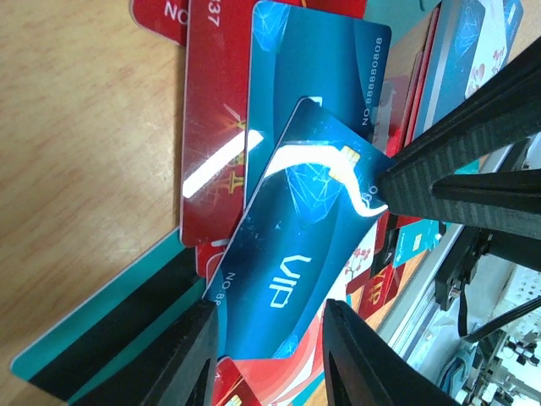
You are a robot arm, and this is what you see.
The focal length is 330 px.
> Would you say the red VIP card at x=164, y=17 sits to the left of the claw?
(A) No
(B) Yes
B
> Relative to the red VIP card at x=164, y=17, tell me if the blue credit card at x=314, y=206 is right or left in the image.
(A) right
(B) left
A
> To head to the red VIP card at x=164, y=17, should the blue credit card at x=314, y=206 move down or up in the image?
(A) down
(B) up
B
> In camera depth, does carrying the red VIP card at x=164, y=17 to the blue credit card at x=314, y=206 take it farther from the lens or closer to the lens?
(A) closer
(B) farther
B
